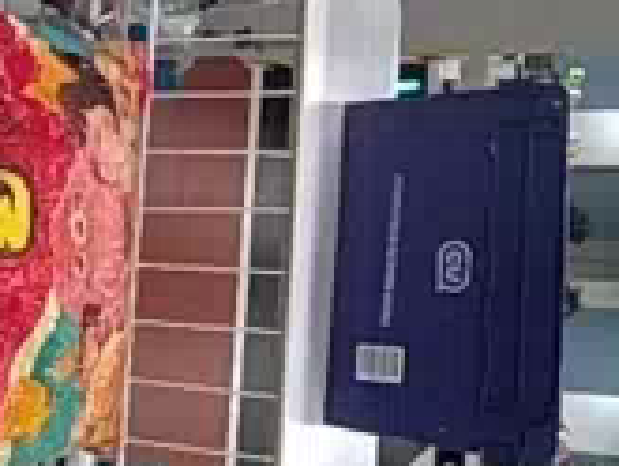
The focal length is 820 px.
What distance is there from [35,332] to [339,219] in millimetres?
1035

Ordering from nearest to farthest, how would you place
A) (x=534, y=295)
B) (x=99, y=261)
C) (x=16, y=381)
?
(x=16, y=381) < (x=99, y=261) < (x=534, y=295)

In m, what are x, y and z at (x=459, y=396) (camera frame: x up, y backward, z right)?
(-0.225, -1.149, 0.203)

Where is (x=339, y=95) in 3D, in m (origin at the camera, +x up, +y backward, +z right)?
(0.212, -1.275, 0.043)

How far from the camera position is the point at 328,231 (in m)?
1.229

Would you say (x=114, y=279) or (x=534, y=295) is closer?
(x=114, y=279)

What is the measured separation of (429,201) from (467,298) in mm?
152

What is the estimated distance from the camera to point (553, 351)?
111.3 centimetres

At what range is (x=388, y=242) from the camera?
48.18 inches

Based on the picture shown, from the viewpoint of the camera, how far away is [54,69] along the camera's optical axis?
247 millimetres

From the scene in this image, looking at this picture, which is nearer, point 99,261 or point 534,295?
point 99,261

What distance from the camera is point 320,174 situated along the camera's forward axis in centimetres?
118.7

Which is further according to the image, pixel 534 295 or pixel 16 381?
pixel 534 295

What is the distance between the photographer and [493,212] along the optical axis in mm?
1173

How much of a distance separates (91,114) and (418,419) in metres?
0.975

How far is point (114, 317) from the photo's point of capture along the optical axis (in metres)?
0.285

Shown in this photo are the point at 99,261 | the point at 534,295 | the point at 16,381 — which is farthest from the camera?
the point at 534,295

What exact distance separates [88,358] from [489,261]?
950 millimetres

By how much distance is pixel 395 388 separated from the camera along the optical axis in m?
1.184

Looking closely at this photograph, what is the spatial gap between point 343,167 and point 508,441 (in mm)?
461

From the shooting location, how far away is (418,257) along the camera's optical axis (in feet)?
3.945

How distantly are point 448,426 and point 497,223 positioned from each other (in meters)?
0.289

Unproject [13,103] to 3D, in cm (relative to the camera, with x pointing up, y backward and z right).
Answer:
(3.7, -22.3, -8.4)
